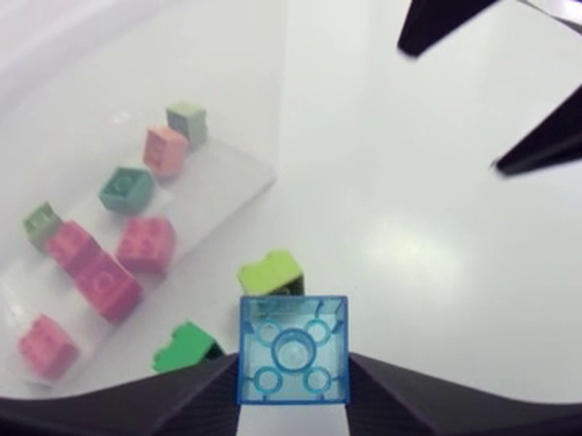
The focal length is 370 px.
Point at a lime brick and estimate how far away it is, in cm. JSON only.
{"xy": [273, 271], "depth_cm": 19.6}
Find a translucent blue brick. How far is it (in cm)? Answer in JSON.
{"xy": [294, 350], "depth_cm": 10.4}
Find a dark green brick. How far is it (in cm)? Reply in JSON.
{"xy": [184, 344], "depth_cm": 17.7}
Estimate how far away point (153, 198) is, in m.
0.180
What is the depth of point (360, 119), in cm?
30.9
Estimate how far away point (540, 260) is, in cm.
22.4
